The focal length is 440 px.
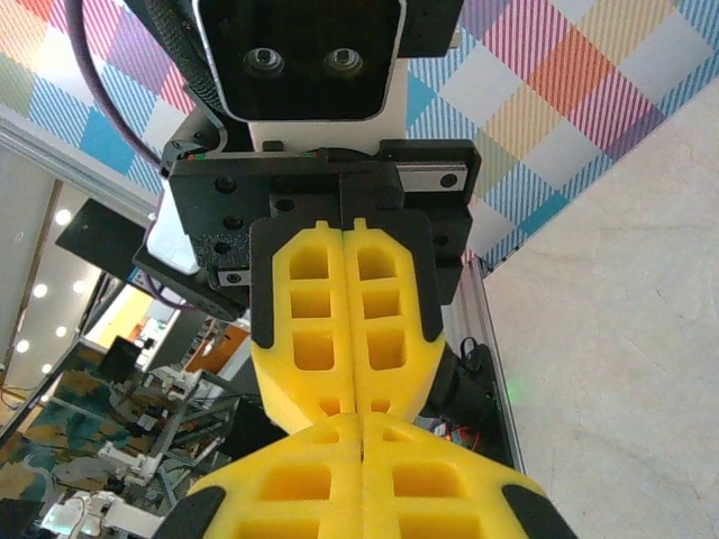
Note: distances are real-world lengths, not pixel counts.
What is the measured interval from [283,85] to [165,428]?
10.978 ft

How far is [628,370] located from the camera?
44.1 cm

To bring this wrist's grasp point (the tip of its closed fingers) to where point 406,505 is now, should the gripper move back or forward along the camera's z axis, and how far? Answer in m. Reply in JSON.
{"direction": "back", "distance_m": 0.033}

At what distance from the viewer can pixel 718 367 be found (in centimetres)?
37.4

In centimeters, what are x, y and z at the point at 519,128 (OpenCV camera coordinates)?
(25.3, -21.8, 67.1)

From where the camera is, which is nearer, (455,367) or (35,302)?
(455,367)

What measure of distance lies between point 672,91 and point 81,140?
0.935 metres

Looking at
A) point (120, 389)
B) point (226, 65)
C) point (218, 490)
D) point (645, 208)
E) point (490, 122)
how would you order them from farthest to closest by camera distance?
point (120, 389) > point (490, 122) > point (645, 208) > point (226, 65) > point (218, 490)

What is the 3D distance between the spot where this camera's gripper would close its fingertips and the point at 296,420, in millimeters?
23

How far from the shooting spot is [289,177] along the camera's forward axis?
0.135 m

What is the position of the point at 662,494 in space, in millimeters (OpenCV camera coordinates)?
(253, 184, 360)

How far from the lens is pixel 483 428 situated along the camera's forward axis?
0.561 metres

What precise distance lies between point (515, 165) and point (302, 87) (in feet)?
2.194

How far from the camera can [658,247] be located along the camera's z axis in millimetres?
486

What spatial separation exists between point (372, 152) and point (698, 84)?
696 millimetres

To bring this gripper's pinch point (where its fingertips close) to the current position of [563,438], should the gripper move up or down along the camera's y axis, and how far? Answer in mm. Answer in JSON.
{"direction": "down", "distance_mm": 142}

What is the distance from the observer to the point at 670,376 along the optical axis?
40.3 centimetres

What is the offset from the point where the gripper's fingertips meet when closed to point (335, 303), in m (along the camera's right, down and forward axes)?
(-0.006, -0.027, 0.022)

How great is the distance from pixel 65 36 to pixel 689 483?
0.929 m

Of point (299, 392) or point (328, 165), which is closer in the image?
point (299, 392)

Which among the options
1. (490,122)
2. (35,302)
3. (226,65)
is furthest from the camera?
(35,302)

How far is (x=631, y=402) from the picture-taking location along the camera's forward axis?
0.420 metres

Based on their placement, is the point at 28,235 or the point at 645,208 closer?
the point at 645,208

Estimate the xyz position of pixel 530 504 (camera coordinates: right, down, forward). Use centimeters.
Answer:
(2.4, 3.1, 5.9)

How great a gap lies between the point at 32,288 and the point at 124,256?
4.018 meters

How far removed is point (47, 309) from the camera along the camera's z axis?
13.599 ft

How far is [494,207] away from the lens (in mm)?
754
